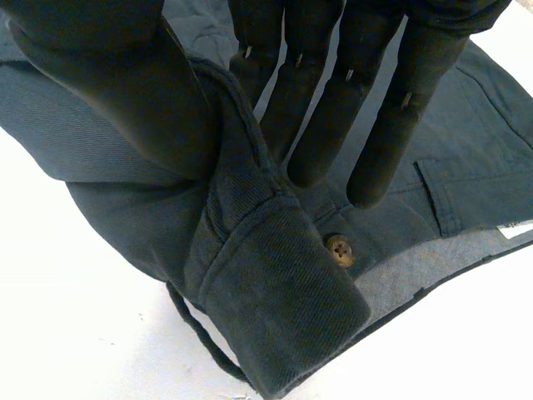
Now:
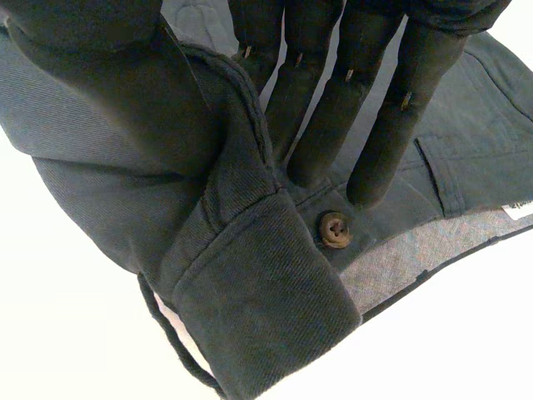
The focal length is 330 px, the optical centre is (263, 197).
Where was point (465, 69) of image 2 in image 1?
[465, 92]
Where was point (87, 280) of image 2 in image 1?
[113, 293]
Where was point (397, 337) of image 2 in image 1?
[394, 350]
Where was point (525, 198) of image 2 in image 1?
[518, 218]
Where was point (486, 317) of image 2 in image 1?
[478, 332]
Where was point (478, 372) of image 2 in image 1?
[469, 383]
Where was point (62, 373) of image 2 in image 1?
[91, 377]
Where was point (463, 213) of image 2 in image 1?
[459, 233]
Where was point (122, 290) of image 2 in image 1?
[144, 303]
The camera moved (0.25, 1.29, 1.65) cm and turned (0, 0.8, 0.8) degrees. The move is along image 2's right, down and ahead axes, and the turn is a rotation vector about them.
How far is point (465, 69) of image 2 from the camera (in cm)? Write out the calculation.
Same point in image 1: (465, 92)
Lens distortion: small
Corrected for the turn = (465, 92) rotated by (0, -0.8, -0.8) degrees = (457, 90)
Parallax in y = 90 - 69 = 21 px
Pixels from centre = 90 - 197 = -107 px
Depth = (focal length * move down - pixels from centre * move ahead) / parallax = (330 * 1.29 - (-107) * 1.65) / 21 = (425.7 - (-176.55)) / 21 = 602.25 / 21 = 28.7 cm
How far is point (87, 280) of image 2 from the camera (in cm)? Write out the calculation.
Same point in image 1: (113, 293)
Lens distortion: small
Corrected for the turn = (113, 293) rotated by (0, -0.8, -0.8) degrees = (109, 296)
Parallax in x = 109 - 87 = 22 px
Pixels from centre = 109 - 263 = -154 px
Depth = (focal length * move right - pixels from centre * move ahead) / parallax = (330 * 0.25 - (-154) * 1.65) / 22 = (82.5 - (-254.1)) / 22 = 336.6 / 22 = 15.3 cm
